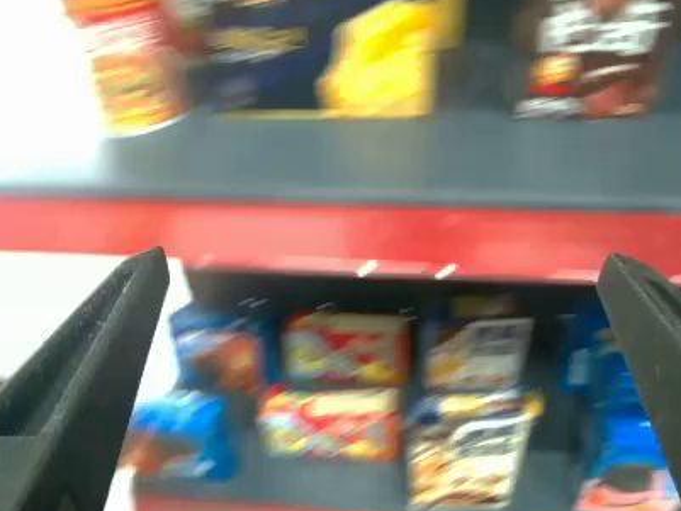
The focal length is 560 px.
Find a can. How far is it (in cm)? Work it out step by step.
Position in the image: (119, 16)
Endpoints: (91, 67), (172, 37)
Size in the image = √((172 − 91)² + (67 − 37)²) = 86 px
Real size ≈ 5.8 cm
Distance = focal length × real size / size in the image = 560 × 5.8 / 86 = 37.8 cm
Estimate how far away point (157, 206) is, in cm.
32.8
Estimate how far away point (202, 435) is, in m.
0.570
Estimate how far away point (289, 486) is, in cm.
62.4
